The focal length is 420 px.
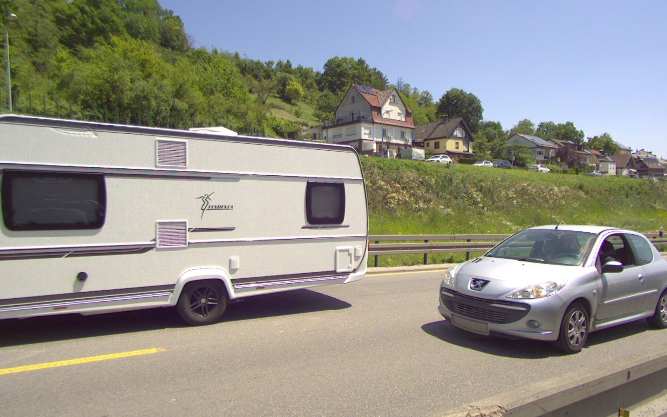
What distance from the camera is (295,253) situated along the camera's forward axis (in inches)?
251

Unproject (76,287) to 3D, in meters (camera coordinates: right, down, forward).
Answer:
(-2.98, 0.88, 4.73)

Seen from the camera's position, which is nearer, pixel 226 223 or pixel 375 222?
pixel 226 223

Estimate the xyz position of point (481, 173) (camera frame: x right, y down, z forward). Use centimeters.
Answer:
(1540, -353, 4551)

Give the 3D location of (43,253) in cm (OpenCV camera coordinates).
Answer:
(-326, 48, 459)

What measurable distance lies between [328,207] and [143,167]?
2.81 meters

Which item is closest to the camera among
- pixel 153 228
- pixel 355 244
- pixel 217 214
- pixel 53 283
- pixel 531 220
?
pixel 53 283

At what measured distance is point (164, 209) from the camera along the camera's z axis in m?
5.37

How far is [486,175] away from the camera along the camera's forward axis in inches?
1644

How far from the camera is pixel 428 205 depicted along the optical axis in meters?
26.4

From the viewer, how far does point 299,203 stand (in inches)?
252

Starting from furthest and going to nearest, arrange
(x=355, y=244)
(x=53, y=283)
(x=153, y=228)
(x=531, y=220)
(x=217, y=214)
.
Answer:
(x=531, y=220)
(x=355, y=244)
(x=217, y=214)
(x=153, y=228)
(x=53, y=283)

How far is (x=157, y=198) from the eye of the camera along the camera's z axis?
533 cm

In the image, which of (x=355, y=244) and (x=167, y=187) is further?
(x=355, y=244)

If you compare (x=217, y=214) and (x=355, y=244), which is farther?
(x=355, y=244)

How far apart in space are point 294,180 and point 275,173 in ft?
1.08

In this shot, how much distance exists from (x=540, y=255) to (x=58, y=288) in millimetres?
6284

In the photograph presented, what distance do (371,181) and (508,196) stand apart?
37264 millimetres

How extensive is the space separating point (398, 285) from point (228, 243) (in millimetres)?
4506

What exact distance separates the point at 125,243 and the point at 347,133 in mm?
62815

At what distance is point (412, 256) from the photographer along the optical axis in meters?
14.2

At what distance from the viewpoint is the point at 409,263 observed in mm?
12632

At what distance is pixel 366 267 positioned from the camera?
7.06 meters
